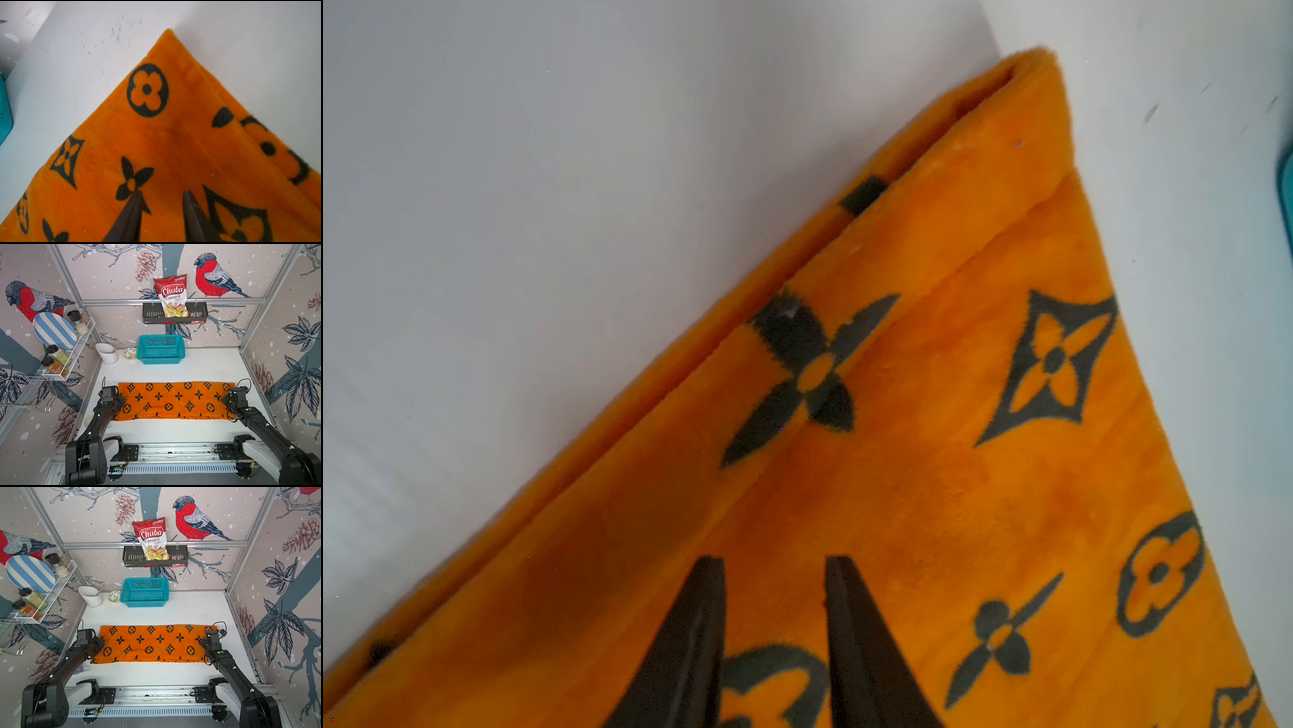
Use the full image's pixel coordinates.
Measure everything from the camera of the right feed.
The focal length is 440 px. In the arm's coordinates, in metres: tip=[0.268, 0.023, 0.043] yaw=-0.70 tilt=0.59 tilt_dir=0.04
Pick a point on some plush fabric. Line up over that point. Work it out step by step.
Plush fabric: pixel (943, 487)
Spot straight below the gripper: (742, 523)
Offset right in the picture ≈ 0.065 m
Offset up in the picture ≈ -0.001 m
Picture right, in the arm's axes = (cos(yaw), sin(yaw)) = (cos(-0.70), sin(-0.70)) = (0.765, -0.644)
Picture up, in the arm's axes = (-sin(yaw), cos(yaw)) = (0.644, 0.765)
Move = offset right × picture right + offset up × picture up = 0.065 × (0.765, -0.644) + (-0.001) × (0.644, 0.765) = (0.049, -0.043) m
New position = tip + move = (0.268, 0.023) + (0.049, -0.043) = (0.317, -0.020) m
Distance to move = √(0.049² + (-0.043)²) = 0.065 m
Lined up already (within 0.02 m)? 0.065 ≥ 0.02, so no
